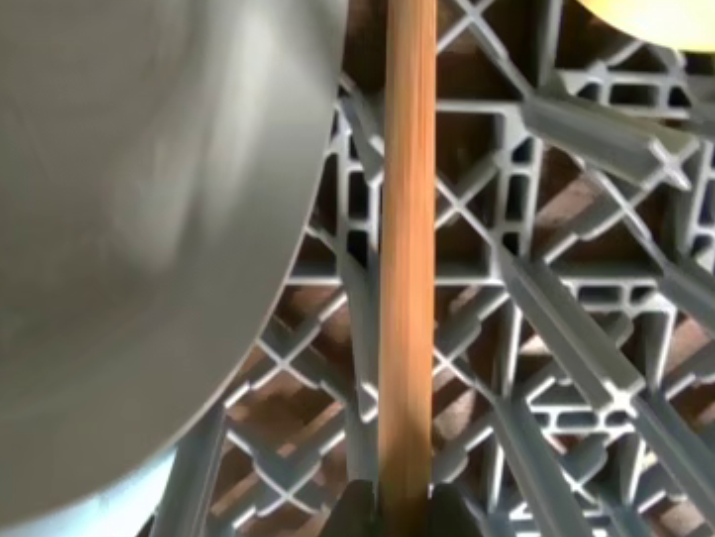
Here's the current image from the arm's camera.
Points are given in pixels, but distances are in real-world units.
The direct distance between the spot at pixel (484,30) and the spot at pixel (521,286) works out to 8 cm.
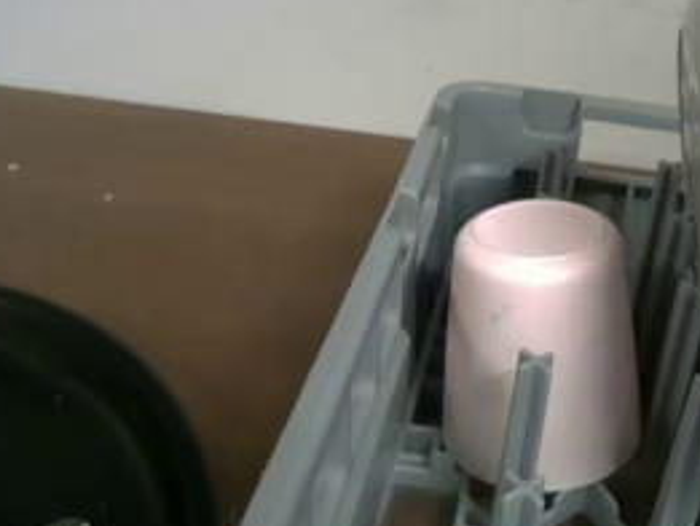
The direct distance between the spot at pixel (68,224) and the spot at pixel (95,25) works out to 20 cm.
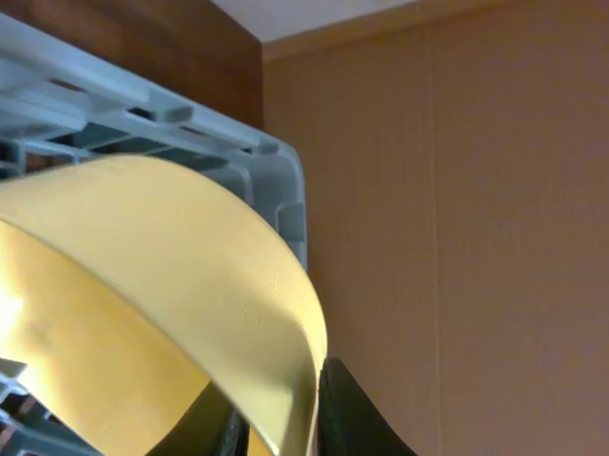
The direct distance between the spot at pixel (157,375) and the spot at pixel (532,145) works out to 40 cm.
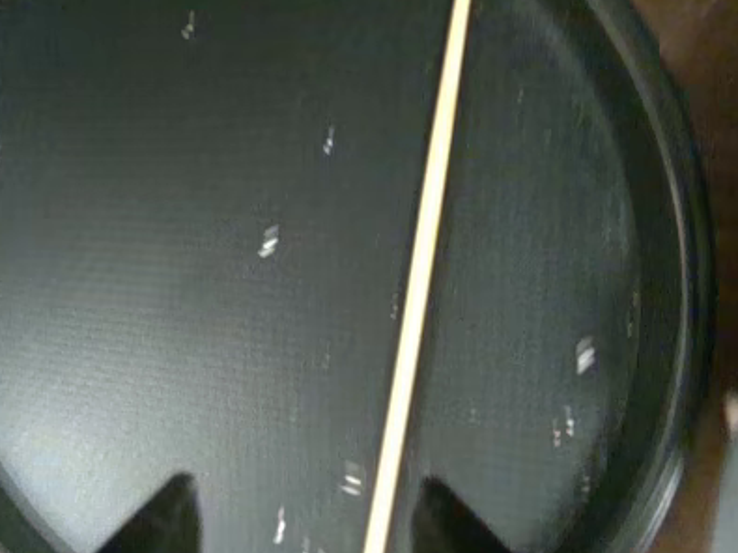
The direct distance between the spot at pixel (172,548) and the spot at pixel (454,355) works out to 16 cm.
